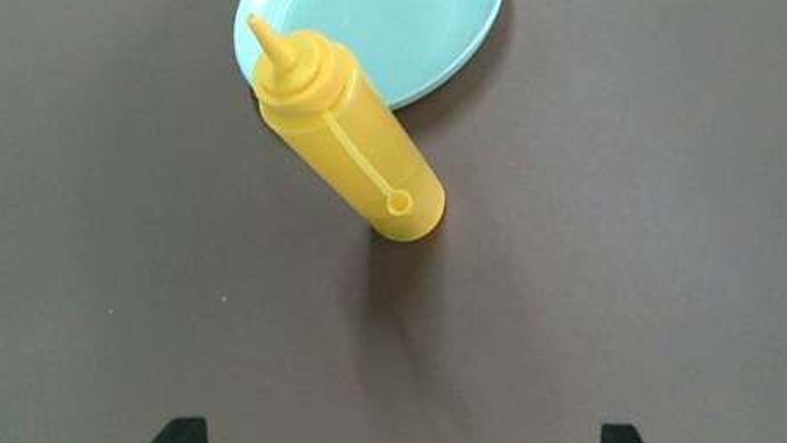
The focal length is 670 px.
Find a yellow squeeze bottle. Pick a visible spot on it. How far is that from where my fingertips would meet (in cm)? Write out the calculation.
Where the fingertips would meet: pixel (410, 437), depth ≈ 16.4 cm
Yellow squeeze bottle: pixel (317, 96), depth ≈ 26.8 cm
Forward = object depth - fingertip depth = 26.8 - 16.4 = 10.4 cm
Right of the fingertips ≈ -4.4 cm
Down from the fingertips ≈ -9.9 cm
Total distance = sqrt(forward^2 + right^2 + down^2) = sqrt(10.4^2 + (-4.4)^2 + (-9.9)^2) = 15.0 cm
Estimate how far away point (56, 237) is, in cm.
47.1
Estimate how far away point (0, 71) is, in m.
0.570
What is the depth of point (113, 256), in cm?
45.0
